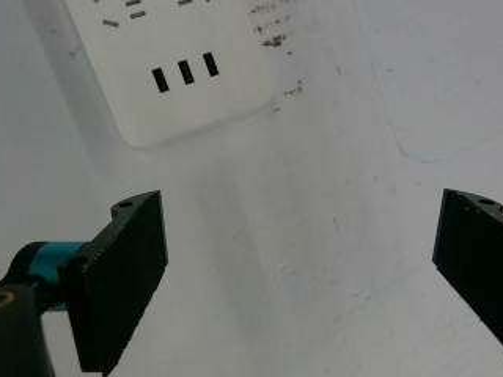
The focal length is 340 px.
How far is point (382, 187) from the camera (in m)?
0.24
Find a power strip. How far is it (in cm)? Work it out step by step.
Position in the image: (175, 52)
Endpoints: (98, 76), (250, 25)
Size in pixels = √((250 − 98)² + (76 − 25)²) = 160 px
Real size ≈ 8.4 cm
Distance from the camera = focal length × real size / size in pixels = 340 × 8.4 / 160 = 17.9 cm
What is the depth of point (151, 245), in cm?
9.4
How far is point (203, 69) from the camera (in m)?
0.18
